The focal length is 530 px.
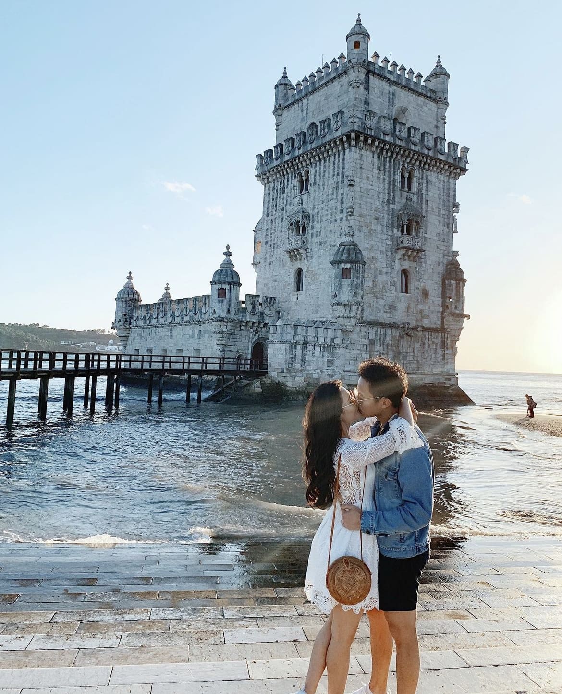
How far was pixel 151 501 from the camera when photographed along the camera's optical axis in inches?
383

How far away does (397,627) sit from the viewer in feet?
8.90

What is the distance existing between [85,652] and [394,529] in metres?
1.97

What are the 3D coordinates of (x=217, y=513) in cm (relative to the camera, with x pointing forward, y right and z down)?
(883, -106, 276)

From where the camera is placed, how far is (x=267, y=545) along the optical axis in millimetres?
5961

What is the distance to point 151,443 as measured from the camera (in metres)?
17.4

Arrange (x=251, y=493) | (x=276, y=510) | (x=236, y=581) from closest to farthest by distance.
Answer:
1. (x=236, y=581)
2. (x=276, y=510)
3. (x=251, y=493)

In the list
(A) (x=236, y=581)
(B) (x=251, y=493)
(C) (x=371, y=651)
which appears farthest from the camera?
(B) (x=251, y=493)

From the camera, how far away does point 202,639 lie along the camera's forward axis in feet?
11.0

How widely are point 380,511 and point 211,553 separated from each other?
348 centimetres

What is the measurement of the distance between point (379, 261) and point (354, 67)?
419 inches

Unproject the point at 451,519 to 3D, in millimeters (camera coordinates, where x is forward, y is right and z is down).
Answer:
(8734, 2808, 2835)

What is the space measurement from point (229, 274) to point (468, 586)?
97.1 ft

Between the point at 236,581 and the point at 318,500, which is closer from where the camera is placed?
the point at 318,500

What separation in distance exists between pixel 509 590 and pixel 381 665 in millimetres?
2102

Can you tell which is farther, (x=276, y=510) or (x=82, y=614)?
(x=276, y=510)

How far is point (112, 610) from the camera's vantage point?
3.84 m

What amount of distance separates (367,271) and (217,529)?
23.3m

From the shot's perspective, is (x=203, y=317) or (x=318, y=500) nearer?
(x=318, y=500)

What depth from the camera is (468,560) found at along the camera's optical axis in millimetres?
5191

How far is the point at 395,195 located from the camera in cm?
3042

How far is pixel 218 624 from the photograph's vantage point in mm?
3613

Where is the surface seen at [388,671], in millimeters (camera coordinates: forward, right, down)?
(2900, 586, 1770)
